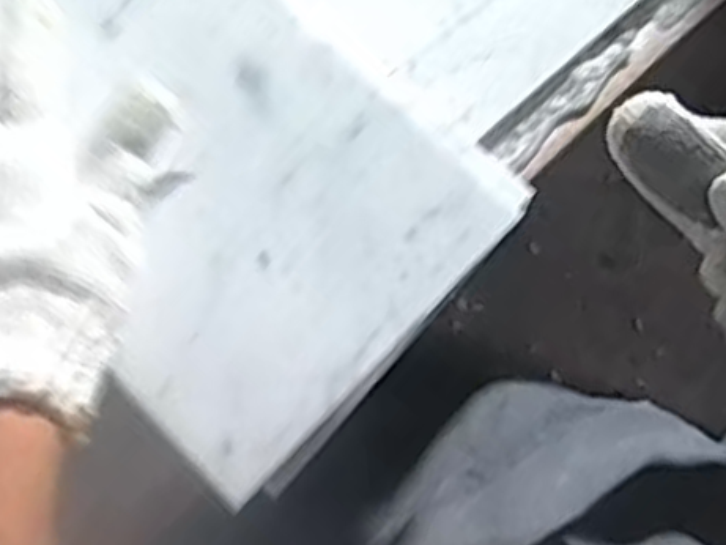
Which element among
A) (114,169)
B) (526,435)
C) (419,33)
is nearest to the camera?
(114,169)

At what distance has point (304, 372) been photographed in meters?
0.38

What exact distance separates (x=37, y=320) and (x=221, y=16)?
154 mm

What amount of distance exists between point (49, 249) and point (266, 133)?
107mm

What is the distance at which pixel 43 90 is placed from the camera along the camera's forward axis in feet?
1.19

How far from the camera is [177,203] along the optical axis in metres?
0.38

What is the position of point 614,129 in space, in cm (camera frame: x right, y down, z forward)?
(9.0, -5.1, 37.5)

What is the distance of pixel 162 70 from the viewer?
1.310ft

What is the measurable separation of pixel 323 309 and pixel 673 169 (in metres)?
0.13

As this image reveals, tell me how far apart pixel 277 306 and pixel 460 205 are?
0.08 metres

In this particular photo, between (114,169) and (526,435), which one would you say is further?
(526,435)

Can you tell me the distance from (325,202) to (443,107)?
0.09m

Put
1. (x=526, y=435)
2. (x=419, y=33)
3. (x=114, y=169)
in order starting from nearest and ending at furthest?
1. (x=114, y=169)
2. (x=419, y=33)
3. (x=526, y=435)

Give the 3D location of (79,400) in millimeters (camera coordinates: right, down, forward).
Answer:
(-85, 38, 320)

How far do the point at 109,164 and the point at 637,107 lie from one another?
0.19 metres

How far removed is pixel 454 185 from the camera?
1.326 feet

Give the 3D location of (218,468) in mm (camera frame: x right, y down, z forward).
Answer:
(-50, 66, 366)

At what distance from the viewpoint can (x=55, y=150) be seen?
34.8 centimetres

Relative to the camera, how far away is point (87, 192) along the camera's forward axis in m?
0.35

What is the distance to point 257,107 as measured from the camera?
40.5 cm

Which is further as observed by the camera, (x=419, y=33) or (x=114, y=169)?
(x=419, y=33)

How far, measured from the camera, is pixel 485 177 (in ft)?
1.36
